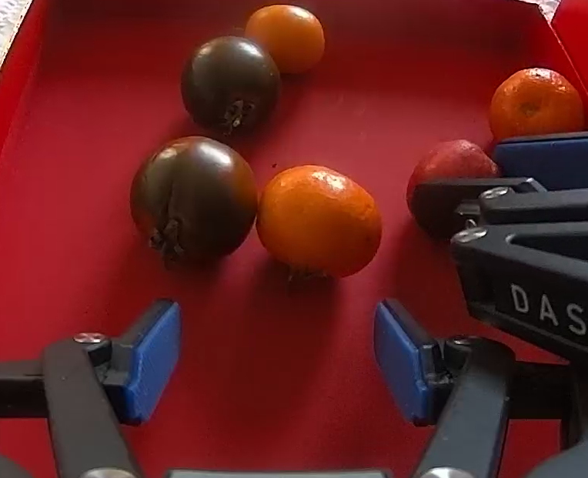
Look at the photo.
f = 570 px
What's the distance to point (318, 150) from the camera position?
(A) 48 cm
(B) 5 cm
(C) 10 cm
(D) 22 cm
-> (D)
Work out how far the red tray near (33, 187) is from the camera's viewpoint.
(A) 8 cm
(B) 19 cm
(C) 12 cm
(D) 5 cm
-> (B)
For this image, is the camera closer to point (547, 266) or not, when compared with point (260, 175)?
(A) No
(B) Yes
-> (B)
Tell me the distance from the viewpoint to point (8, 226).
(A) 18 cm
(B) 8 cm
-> (A)
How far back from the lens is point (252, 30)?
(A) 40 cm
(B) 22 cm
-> (B)
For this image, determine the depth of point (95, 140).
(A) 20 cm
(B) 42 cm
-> (A)
